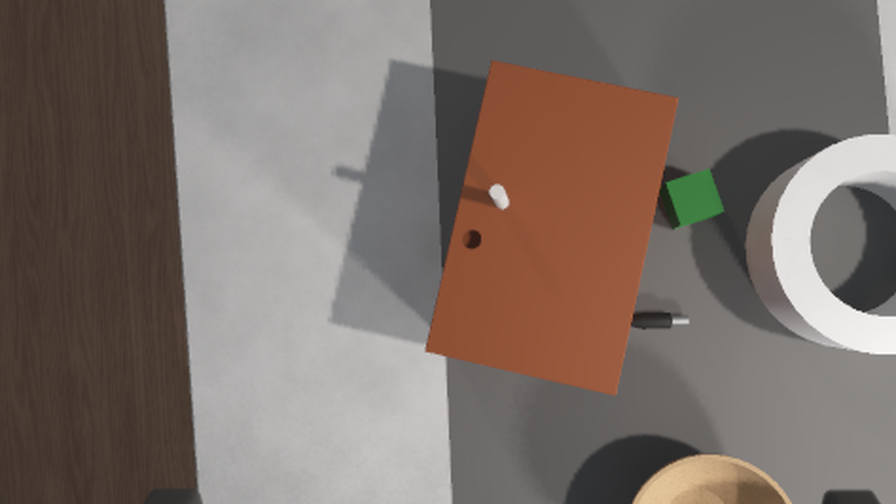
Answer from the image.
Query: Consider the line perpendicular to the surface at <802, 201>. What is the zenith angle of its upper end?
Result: roughly 0 degrees
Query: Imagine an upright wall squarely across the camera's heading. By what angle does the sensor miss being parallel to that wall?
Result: roughly 81 degrees
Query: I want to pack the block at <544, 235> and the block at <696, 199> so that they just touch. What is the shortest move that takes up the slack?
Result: roughly 9 mm
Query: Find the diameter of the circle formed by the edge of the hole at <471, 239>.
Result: roughly 10 mm
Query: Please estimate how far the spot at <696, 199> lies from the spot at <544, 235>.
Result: roughly 101 mm
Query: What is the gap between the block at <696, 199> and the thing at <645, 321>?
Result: roughly 49 mm
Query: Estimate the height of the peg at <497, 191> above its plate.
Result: roughly 34 mm
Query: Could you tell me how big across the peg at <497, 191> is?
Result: roughly 7 mm
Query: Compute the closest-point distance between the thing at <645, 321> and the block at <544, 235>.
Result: roughly 7 mm
